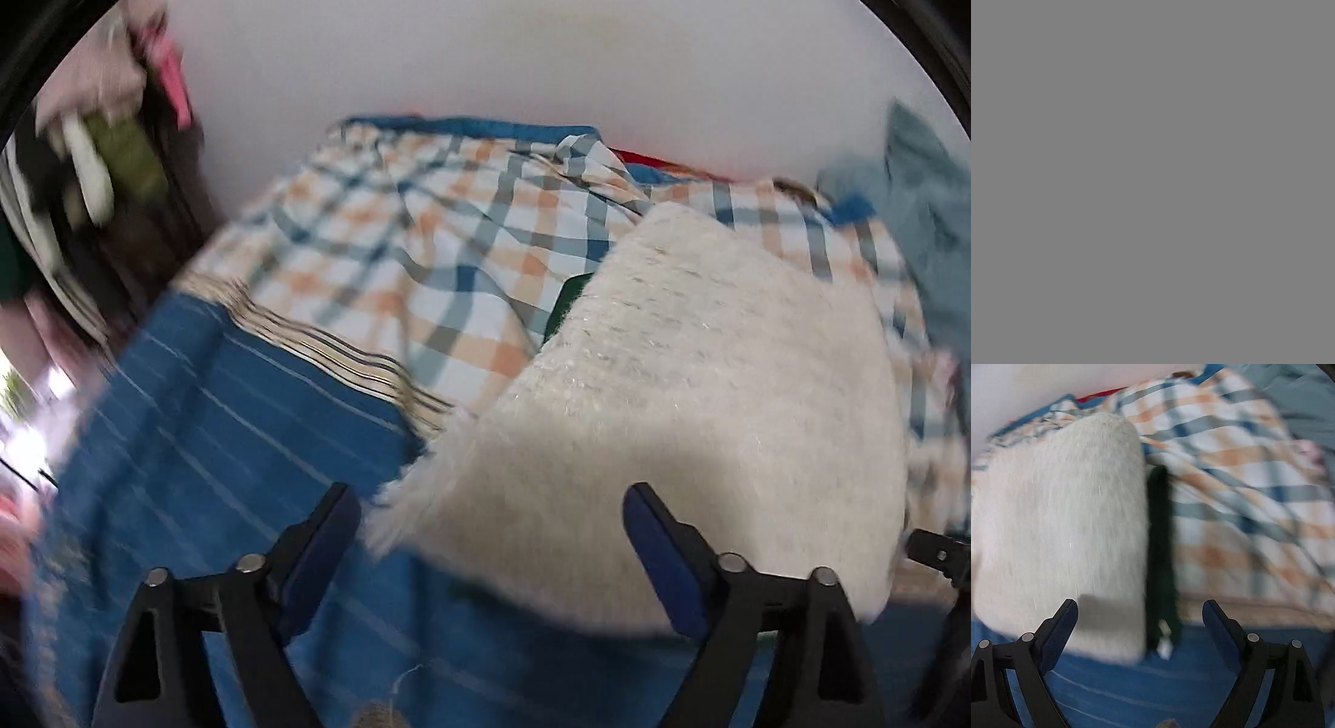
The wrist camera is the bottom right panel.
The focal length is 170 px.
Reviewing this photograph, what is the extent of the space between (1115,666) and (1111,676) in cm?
2.2

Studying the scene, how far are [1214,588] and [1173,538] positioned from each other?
0.250 feet

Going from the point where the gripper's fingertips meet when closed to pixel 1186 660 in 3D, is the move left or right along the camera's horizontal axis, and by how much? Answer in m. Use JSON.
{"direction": "right", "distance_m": 0.057}

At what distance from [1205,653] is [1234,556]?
0.430ft

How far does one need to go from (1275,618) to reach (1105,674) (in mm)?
256

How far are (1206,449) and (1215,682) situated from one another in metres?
0.31

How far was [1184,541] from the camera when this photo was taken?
19.7cm

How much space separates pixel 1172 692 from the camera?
180 mm

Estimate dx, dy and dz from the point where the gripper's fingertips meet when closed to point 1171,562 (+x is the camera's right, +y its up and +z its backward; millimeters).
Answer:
(30, 23, -71)

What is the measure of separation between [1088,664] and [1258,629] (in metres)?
0.25

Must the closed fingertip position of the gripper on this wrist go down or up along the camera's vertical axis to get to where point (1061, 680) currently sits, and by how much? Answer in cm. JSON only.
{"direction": "down", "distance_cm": 19.2}

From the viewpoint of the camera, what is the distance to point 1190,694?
0.17 metres

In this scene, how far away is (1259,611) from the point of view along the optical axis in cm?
17.6

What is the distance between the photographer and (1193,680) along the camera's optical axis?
180mm

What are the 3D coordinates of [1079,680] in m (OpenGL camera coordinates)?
(-0.117, -0.221, -0.199)

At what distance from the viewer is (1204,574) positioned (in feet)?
0.63

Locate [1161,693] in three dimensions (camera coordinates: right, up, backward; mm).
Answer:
(18, -214, -182)

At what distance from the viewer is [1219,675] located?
0.576 feet

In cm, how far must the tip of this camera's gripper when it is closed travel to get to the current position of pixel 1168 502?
12.1

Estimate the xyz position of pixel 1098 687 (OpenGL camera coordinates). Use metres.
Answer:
(-0.083, -0.225, -0.194)

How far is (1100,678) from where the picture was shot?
199mm

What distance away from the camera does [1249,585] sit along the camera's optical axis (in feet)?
0.59
